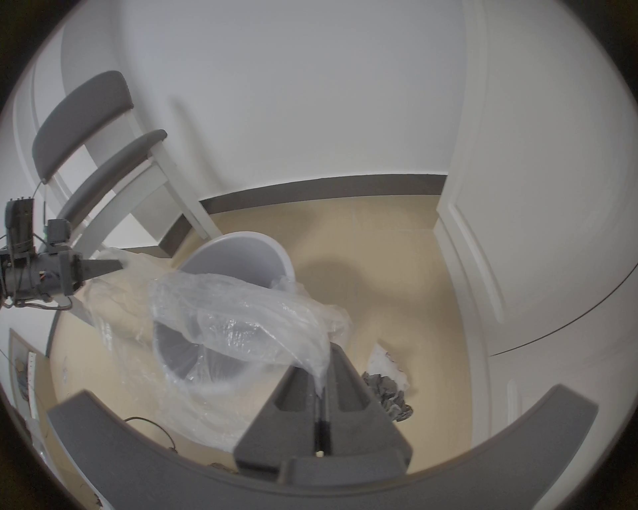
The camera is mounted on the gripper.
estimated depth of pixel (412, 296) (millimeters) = 386
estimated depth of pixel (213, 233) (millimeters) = 359
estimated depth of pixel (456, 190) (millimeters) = 317
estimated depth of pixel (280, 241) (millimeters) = 577
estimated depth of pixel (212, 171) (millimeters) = 617
